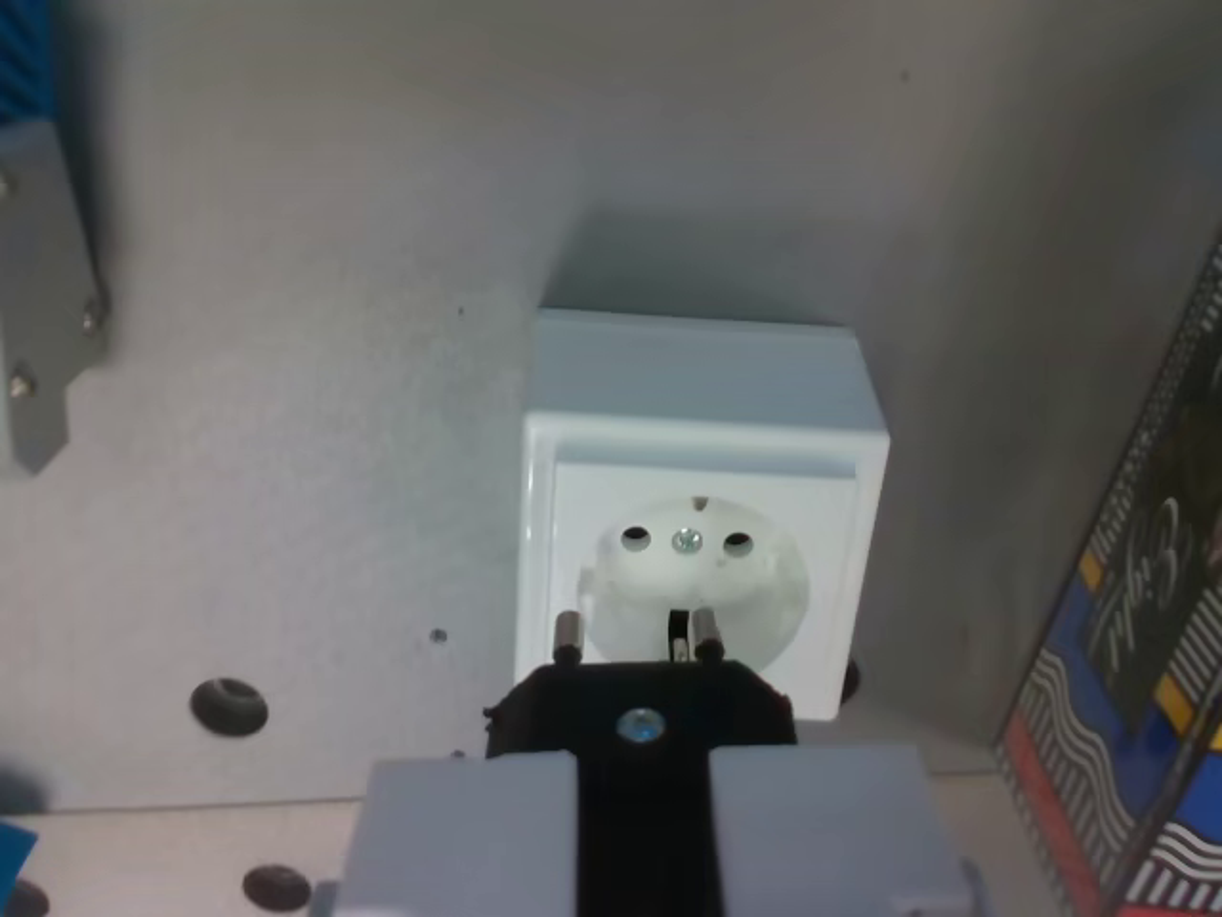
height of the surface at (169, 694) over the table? It's 0.0 cm up.
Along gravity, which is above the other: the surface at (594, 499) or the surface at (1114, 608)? The surface at (594, 499) is higher.
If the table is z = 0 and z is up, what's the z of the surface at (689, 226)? It's 0.0 cm up.
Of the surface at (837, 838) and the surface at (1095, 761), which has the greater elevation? The surface at (837, 838) is higher.
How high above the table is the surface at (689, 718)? It's 12.4 cm up.
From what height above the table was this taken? The camera is at 21.5 cm.
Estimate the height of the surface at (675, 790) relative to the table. It's 13.3 cm up.
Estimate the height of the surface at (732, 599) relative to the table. Its height is 3.4 cm.
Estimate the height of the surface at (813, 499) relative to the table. Its height is 4.8 cm.
